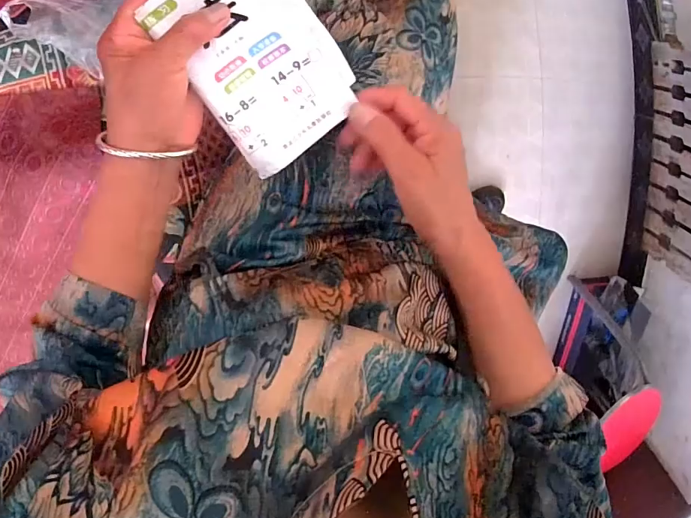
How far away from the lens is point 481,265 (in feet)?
1.00

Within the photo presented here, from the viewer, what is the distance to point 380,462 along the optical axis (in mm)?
170

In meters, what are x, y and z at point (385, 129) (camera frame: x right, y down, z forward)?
(0.029, -0.083, 0.294)

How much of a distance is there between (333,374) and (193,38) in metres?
0.20

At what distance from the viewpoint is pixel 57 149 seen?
36.7 cm

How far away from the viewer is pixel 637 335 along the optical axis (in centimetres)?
113.7

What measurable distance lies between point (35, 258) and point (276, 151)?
0.32 metres

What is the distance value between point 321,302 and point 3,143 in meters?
0.36

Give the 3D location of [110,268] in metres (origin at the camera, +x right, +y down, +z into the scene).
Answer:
(-0.149, 0.006, 0.267)

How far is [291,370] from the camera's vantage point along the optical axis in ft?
0.73

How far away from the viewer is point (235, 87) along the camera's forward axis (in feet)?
0.89

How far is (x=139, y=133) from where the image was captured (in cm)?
24.1

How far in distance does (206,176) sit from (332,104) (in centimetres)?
17.1

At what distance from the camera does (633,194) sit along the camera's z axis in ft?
3.94

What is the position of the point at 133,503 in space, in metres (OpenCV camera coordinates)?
(-0.074, 0.093, 0.142)

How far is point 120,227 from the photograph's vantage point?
262mm

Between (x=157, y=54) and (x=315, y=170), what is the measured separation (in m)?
0.16
